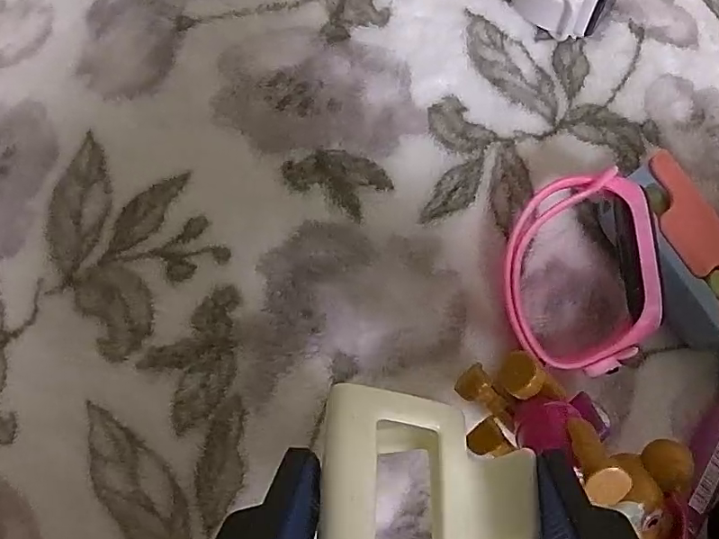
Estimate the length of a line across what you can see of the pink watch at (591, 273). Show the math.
Real size ~ 4.7 cm
Edge pixels: (503, 286), (657, 264)
Size in pixels = sqrt((657 - 503)**2 + (286 - 264)**2) = 156 px
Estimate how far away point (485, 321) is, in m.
0.17
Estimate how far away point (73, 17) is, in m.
0.17
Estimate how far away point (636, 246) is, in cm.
15.4
